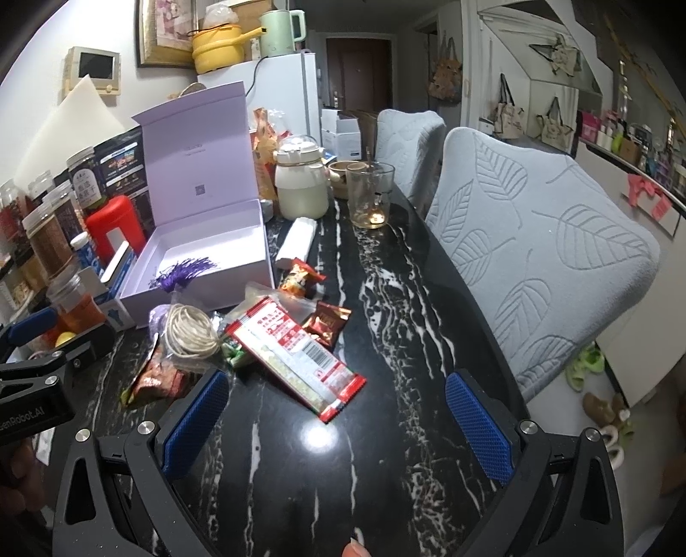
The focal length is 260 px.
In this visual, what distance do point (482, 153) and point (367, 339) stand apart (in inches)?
15.28

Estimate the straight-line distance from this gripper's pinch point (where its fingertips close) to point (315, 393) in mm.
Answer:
117

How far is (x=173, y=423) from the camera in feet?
0.22

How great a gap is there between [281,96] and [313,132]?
21.5 cm

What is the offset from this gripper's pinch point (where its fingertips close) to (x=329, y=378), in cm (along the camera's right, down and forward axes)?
(-0.9, 4.4, 11.0)

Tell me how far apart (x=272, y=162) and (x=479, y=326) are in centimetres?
44.8

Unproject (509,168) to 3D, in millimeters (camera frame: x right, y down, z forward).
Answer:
(286, -208, 337)

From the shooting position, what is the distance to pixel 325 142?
90.0 centimetres

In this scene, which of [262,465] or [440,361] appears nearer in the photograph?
[262,465]

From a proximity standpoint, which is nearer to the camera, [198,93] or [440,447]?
[440,447]

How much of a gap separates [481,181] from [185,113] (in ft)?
1.87

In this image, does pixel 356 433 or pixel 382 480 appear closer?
pixel 382 480

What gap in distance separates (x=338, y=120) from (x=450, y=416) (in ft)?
2.88

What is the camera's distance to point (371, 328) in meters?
0.30

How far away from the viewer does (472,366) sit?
25.2cm

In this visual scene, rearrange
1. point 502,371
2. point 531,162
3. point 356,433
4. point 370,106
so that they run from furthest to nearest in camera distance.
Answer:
point 370,106, point 531,162, point 502,371, point 356,433

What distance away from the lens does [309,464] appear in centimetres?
18.9

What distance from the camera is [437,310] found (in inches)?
12.48

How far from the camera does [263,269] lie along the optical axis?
12.50 inches

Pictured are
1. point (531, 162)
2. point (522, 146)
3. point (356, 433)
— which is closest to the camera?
point (356, 433)

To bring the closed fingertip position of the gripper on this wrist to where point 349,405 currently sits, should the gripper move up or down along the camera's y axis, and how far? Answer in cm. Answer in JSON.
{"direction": "down", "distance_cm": 6.9}

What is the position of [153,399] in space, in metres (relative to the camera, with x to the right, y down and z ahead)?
(-0.165, 0.096, 0.179)

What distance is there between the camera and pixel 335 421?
0.22 m

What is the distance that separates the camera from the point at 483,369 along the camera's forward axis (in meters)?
0.25

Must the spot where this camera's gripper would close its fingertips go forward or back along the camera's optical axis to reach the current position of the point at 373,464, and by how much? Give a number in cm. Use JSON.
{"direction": "forward", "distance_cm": 5.7}

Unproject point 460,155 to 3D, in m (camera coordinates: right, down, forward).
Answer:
(0.231, -0.258, 0.409)

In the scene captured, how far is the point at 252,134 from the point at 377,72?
3.71 metres
